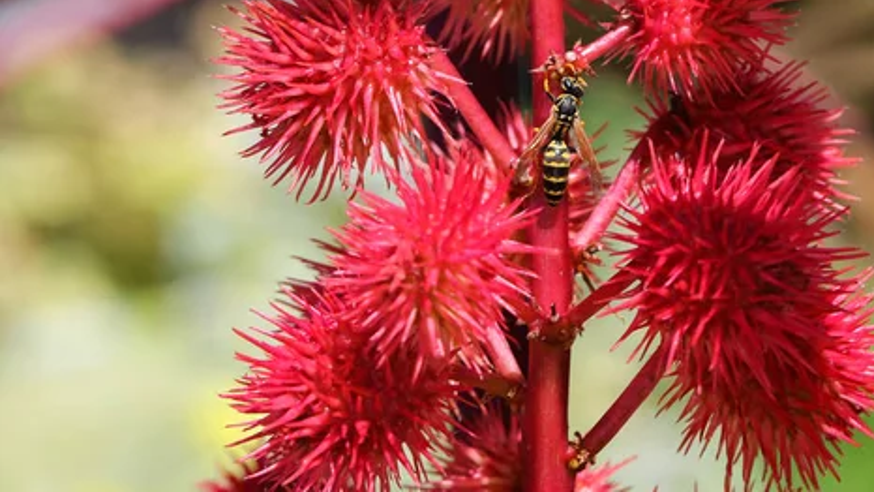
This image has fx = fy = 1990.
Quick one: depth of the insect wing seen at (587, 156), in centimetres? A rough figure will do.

Estimated at 23 centimetres.

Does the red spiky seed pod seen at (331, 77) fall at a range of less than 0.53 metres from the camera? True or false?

true

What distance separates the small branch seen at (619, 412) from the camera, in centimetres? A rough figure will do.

Depth: 23 centimetres.

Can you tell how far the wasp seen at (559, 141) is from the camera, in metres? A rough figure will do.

Estimated at 0.23 metres.

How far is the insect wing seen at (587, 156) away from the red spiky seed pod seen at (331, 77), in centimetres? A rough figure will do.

About 3 centimetres, straight-line.

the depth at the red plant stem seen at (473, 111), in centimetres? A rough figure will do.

23 centimetres or so.

